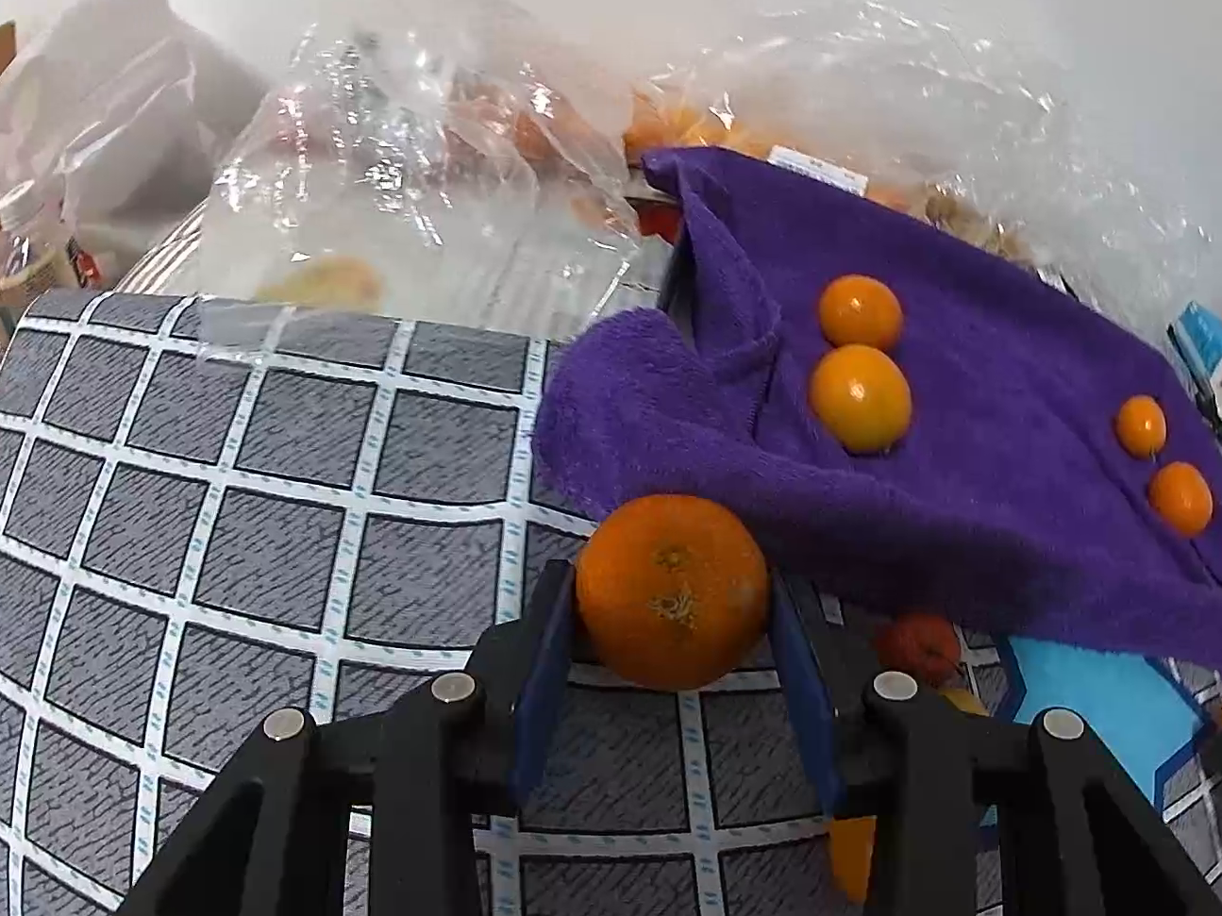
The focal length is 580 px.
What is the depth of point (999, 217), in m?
0.32
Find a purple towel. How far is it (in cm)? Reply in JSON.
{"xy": [1029, 550], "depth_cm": 13.1}
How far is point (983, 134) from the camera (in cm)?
32.8
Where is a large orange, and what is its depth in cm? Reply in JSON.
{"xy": [857, 389], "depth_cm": 17.1}
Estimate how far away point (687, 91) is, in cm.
29.5
